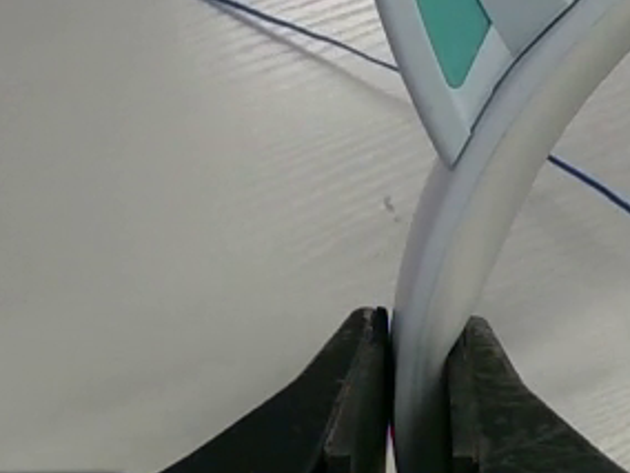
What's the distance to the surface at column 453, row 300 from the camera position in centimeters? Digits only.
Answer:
12
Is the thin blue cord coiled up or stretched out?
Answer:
Stretched out
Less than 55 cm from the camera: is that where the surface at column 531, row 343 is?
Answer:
Yes
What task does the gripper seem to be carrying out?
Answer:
Gripping a curved white object
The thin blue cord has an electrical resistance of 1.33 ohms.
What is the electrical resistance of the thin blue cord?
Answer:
1.33 ohms
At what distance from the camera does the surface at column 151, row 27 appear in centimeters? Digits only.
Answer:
33
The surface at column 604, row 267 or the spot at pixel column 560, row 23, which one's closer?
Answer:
spot at pixel column 560, row 23
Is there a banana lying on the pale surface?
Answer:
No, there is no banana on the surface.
